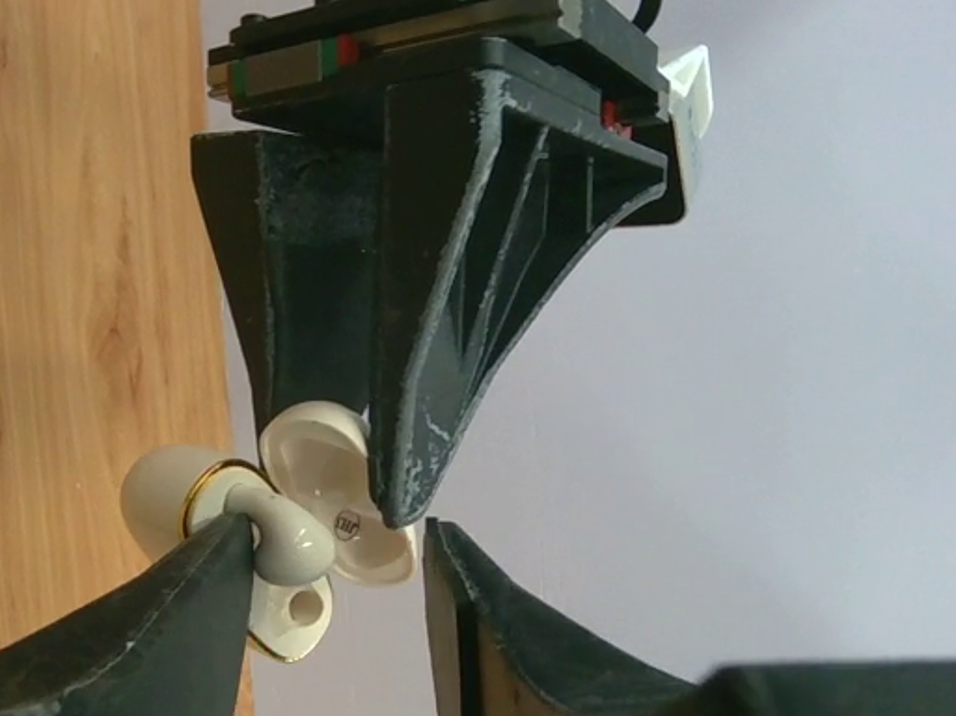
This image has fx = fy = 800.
the open white case at (328,485) forward separation from the gripper tips along the gripper's pointing direction (mm): 13
side shift to align with the open white case at (328,485) (mm; use signs: + is right): -2
